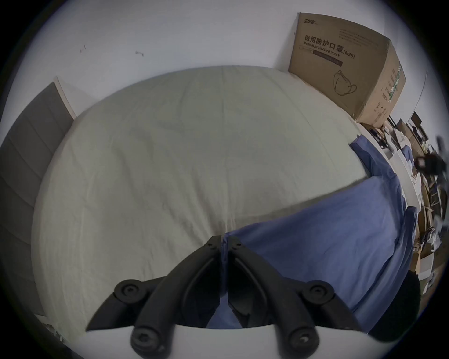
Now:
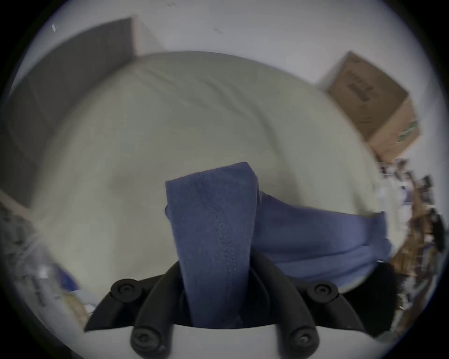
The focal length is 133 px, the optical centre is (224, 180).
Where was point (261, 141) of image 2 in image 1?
hidden
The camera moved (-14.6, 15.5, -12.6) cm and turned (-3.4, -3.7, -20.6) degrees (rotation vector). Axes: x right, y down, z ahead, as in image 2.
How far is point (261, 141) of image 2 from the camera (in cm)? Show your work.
In image 1: hidden, so can't triangulate
Estimated depth ≈ 25.9 cm
